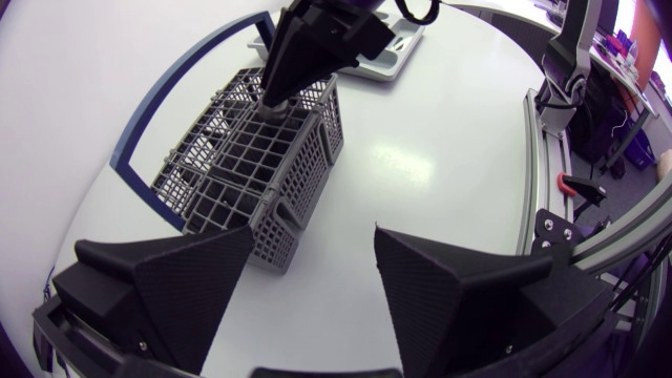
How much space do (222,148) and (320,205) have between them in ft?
0.474

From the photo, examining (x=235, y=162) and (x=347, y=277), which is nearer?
(x=235, y=162)

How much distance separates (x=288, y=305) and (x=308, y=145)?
181mm

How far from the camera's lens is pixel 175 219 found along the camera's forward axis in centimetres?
17.1

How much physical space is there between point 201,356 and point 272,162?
0.560ft

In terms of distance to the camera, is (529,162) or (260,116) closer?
(260,116)

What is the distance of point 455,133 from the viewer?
0.332 meters

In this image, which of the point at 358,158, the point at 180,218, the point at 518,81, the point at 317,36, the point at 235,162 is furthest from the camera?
the point at 518,81

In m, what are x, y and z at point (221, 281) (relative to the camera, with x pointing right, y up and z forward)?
(-0.037, -0.039, 0.072)

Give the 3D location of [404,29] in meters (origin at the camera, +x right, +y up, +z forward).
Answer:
(0.206, 0.370, 0.520)

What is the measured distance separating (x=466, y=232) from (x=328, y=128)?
21.4 cm

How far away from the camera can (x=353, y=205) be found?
298 millimetres

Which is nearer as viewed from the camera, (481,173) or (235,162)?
(235,162)

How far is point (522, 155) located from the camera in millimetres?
290

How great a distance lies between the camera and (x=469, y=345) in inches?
1.44

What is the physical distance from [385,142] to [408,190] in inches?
3.33

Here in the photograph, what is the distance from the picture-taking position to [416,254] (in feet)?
0.204

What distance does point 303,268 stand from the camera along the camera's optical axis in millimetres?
263

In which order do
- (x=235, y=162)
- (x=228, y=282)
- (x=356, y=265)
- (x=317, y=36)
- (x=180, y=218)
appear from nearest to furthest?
(x=228, y=282), (x=317, y=36), (x=180, y=218), (x=235, y=162), (x=356, y=265)

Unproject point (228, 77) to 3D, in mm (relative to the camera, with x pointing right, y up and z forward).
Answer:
(-243, 234, 524)

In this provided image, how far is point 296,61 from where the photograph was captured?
0.479 feet

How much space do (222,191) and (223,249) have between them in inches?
5.14

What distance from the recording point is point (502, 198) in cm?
26.3
